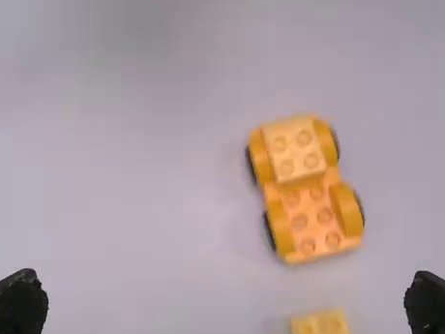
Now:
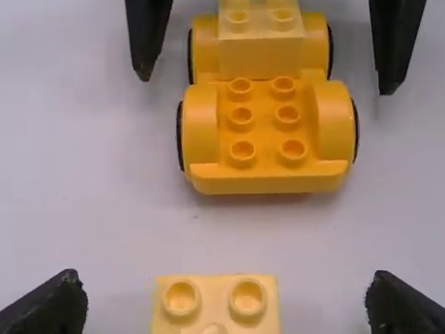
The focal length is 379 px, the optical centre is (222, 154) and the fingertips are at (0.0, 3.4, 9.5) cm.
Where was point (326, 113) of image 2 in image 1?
[345, 212]
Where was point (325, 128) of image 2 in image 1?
[346, 220]
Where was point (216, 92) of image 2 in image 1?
[282, 204]
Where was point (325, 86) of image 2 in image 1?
[342, 194]
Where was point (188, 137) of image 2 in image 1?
[279, 240]
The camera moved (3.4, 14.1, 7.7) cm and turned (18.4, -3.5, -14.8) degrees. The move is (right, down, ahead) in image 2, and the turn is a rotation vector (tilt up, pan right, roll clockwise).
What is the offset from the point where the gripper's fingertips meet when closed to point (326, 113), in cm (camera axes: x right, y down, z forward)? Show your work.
Same point in image 1: (345, 212)
Lens distortion: small
With the camera's turn undone = (345, 212) rotated by (-18.4, 3.5, 14.8) degrees = (349, 389)
Parallax in y = 389 − 113 = 276 px
Pixels from centre = 389 − 154 = 235 px
Depth = (focal length × move down − pixels from centre × move ahead) ÷ parallax = (379 × 14.1 − 235 × 7.7) ÷ 276 = (5343.9 − 1809.5) ÷ 276 = 3534.4 ÷ 276 = 12.8 cm
Right of the camera = (x − centre x) × depth ÷ focal length = (326 − 222) × 12.8 ÷ 379 = 3.5 cm
Down from the camera = (y − centre y) × depth ÷ focal length = (113 − 154) × 12.8 ÷ 379 = -1.4 cm
From the fingertips = (right, down, depth) − fingertips = (3.5, -1.4, 12.8) − (0.0, 3.4, 9.5) = (3.5, -4.8, 3.3) cm
Between the fingers? no
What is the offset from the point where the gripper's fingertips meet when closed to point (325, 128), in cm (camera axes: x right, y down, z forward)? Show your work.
Same point in image 1: (346, 220)
Lens distortion: small
With the camera's turn undone = (346, 220) rotated by (-18.4, 3.5, 14.8) degrees = (349, 400)
Parallax in y = 400 − 128 = 272 px
Pixels from centre = 400 − 154 = 246 px
Depth = (focal length × move down − pixels from centre × move ahead) ÷ parallax = (379 × 14.1 − 246 × 7.7) ÷ 272 = (5343.9 − 1894.2) ÷ 272 = 3449.7 ÷ 272 = 12.7 cm
Right of the camera = (x − centre x) × depth ÷ focal length = (325 − 222) × 12.7 ÷ 379 = 3.5 cm
Down from the camera = (y − centre y) × depth ÷ focal length = (128 − 154) × 12.7 ÷ 379 = -0.9 cm
From the fingertips = (right, down, depth) − fingertips = (3.5, -0.9, 12.7) − (0.0, 3.4, 9.5) = (3.5, -4.3, 3.2) cm
Between the fingers? no
